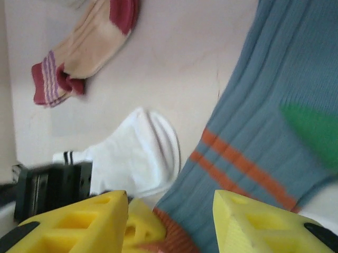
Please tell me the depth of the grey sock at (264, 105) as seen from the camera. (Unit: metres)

It's about 0.141m away.

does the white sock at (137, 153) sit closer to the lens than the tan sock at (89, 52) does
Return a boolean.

True

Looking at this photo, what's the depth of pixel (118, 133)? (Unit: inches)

Depth: 10.0in.

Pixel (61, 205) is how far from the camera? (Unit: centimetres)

15.7cm.

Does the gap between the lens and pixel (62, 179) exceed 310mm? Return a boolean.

False

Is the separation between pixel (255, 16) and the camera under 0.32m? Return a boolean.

True

